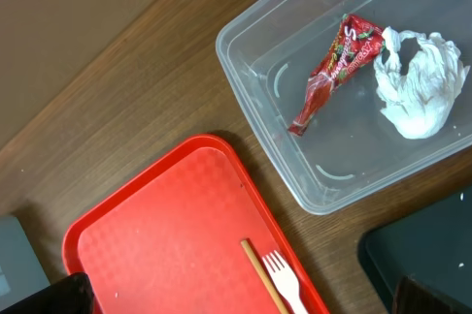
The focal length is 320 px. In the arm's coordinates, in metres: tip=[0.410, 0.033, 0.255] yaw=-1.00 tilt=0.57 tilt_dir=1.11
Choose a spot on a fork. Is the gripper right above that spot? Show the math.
Fork: at (279, 269)
Spot straight below the gripper: (319, 218)
Error right in the image ≈ -0.043 m
Error up in the image ≈ -0.060 m
Image right, in the arm's axes = (cos(yaw), sin(yaw)) = (cos(-1.00), sin(-1.00)) = (0.540, -0.841)
Image up, in the arm's axes = (-sin(yaw), cos(yaw)) = (0.841, 0.540)
Move = error right × image right + error up × image up = -0.043 × (0.540, -0.841) + (-0.060) × (0.841, 0.540) = (-0.074, 0.004) m
Target = tip + move = (0.410, 0.033) + (-0.074, 0.004) = (0.336, 0.037) m
Length of the move = √((-0.074)² + 0.004²) = 0.074 m
Lined up (within 0.02 m)? 0.074 ≥ 0.02, so no
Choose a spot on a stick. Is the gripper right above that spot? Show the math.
Stick: at (247, 246)
Spot straight below the gripper: (319, 218)
Error right in the image ≈ -0.083 m
Error up in the image ≈ -0.036 m
Image right, in the arm's axes = (cos(yaw), sin(yaw)) = (cos(-1.00), sin(-1.00)) = (0.540, -0.841)
Image up, in the arm's axes = (-sin(yaw), cos(yaw)) = (0.841, 0.540)
Move = error right × image right + error up × image up = -0.083 × (0.540, -0.841) + (-0.036) × (0.841, 0.540) = (-0.075, 0.050) m
Target = tip + move = (0.410, 0.033) + (-0.075, 0.050) = (0.335, 0.083) m
Length of the move = √((-0.075)² + 0.050²) = 0.090 m
Lined up (within 0.02 m)? 0.090 ≥ 0.02, so no
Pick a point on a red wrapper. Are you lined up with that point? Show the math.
Red wrapper: at (356, 47)
Spot straight below the gripper: (319, 218)
Error right in the image ≈ 0.041 m
Error up in the image ≈ 0.178 m
Image right, in the arm's axes = (cos(yaw), sin(yaw)) = (cos(-1.00), sin(-1.00)) = (0.540, -0.841)
Image up, in the arm's axes = (-sin(yaw), cos(yaw)) = (0.841, 0.540)
Move = error right × image right + error up × image up = 0.041 × (0.540, -0.841) + 0.178 × (0.841, 0.540) = (0.172, 0.062) m
Target = tip + move = (0.410, 0.033) + (0.172, 0.062) = (0.582, 0.095) m
Length of the move = √(0.172² + 0.062²) = 0.183 m
Lined up (within 0.02 m)? 0.183 ≥ 0.02, so no
